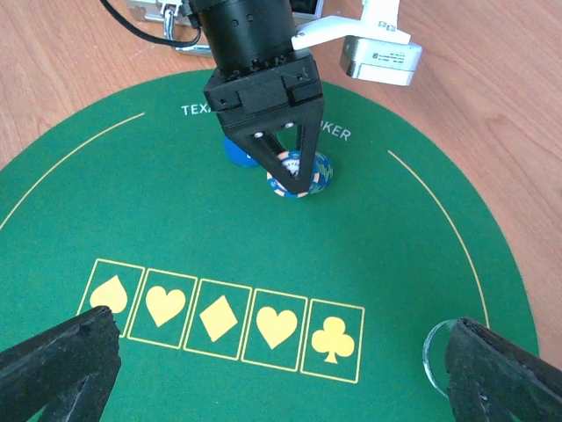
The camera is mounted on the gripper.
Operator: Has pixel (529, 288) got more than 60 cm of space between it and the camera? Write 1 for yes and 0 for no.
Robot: 0
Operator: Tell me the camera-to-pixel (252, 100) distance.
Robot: Looks like 20.7 cm.
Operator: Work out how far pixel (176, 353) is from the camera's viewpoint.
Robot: It's 26.1 cm away.
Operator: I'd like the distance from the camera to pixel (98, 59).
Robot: 35.9 cm.
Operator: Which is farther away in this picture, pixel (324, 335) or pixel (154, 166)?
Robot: I'd go with pixel (154, 166).
